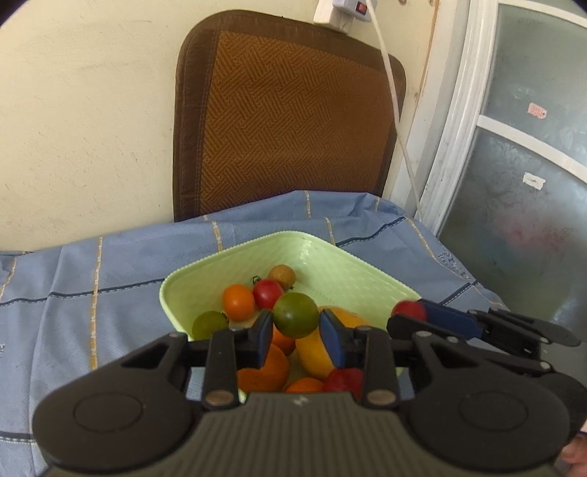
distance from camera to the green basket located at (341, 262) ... 271mm
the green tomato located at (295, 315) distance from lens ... 146mm
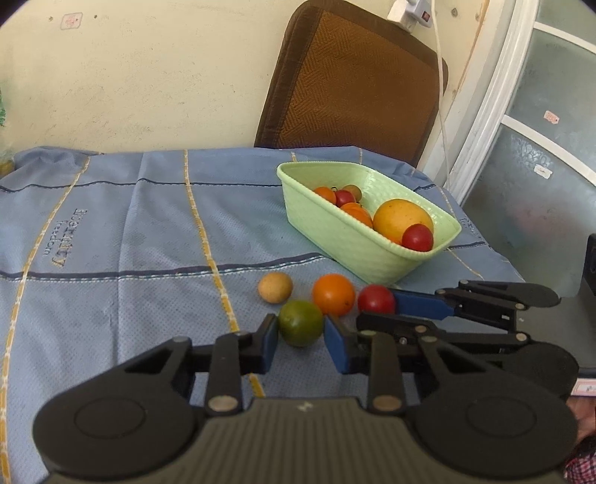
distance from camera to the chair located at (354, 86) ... 394mm
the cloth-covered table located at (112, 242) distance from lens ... 185mm
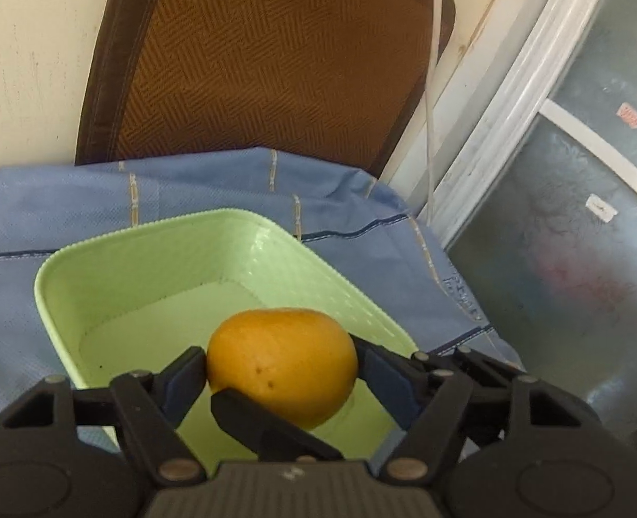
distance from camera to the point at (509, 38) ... 408mm
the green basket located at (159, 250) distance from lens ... 223mm
